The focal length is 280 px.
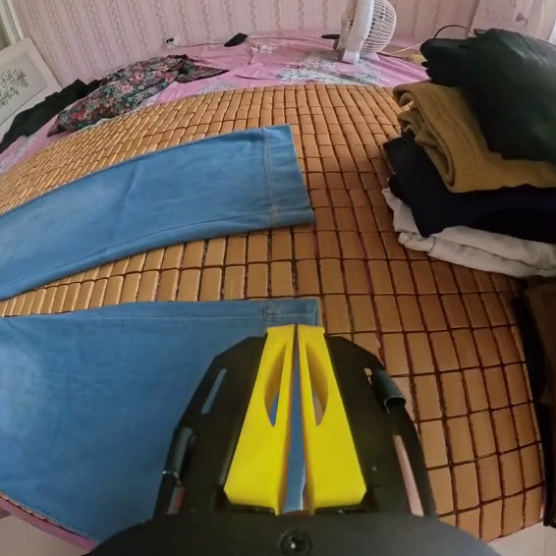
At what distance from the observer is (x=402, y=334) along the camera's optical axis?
22.9 centimetres

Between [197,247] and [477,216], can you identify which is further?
[197,247]

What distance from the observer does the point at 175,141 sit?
478 millimetres

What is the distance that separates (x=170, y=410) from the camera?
0.676 feet

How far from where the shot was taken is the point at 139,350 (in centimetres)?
24.0

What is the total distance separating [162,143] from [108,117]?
0.390 m

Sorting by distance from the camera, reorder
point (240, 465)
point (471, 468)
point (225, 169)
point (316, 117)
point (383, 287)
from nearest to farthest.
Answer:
point (240, 465)
point (471, 468)
point (383, 287)
point (225, 169)
point (316, 117)

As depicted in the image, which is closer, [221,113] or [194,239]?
[194,239]

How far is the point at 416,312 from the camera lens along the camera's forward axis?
240mm

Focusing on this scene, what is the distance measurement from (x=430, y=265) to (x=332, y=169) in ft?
0.638

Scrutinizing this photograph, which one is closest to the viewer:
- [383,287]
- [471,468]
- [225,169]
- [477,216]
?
[471,468]

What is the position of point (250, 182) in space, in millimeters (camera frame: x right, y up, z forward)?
(-38, 129, 365)

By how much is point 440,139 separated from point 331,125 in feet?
0.996

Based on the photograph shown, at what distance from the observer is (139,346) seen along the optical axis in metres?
0.242

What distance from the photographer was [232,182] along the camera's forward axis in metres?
0.370

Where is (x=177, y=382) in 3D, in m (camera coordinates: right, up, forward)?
(-0.089, -0.088, 0.219)

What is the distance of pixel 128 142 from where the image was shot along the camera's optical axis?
517 mm

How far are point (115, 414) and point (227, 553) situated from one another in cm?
23.3

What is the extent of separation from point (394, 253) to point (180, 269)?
231mm

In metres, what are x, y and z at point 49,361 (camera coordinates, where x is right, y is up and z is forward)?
(-0.265, -0.082, 0.246)

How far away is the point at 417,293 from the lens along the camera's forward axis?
0.253 m

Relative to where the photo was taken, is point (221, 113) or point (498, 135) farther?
point (221, 113)

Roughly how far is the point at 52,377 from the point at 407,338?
372 millimetres
